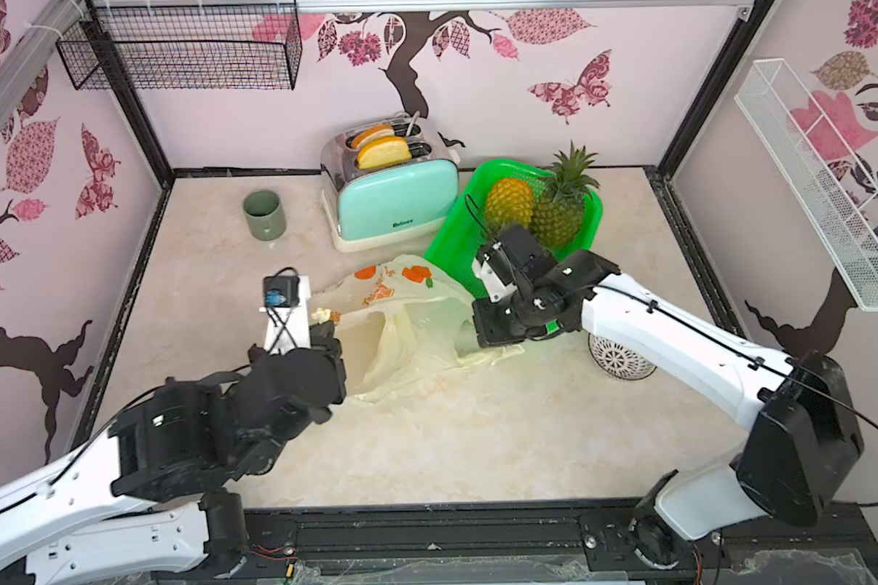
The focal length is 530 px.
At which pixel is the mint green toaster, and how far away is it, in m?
(395, 206), 0.986 m
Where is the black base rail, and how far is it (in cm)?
(379, 546), 76.3 cm
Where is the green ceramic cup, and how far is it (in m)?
(263, 209), 1.080 m
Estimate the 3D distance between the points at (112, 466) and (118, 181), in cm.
80.4
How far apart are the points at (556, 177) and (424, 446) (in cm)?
53.3
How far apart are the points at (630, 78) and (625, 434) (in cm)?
69.9
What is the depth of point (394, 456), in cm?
83.4
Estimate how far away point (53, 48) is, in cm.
82.3
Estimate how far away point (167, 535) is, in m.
0.600
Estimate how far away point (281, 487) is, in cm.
80.7
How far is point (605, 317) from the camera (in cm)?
54.6
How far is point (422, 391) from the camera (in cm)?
90.5
